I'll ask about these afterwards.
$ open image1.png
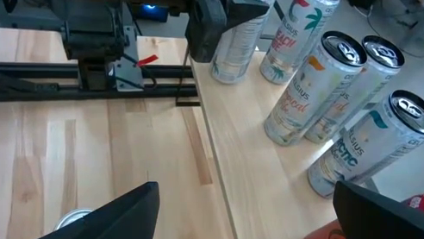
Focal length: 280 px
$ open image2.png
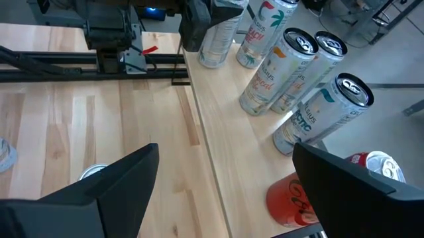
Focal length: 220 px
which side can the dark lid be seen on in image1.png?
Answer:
right
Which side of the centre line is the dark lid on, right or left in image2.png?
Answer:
right
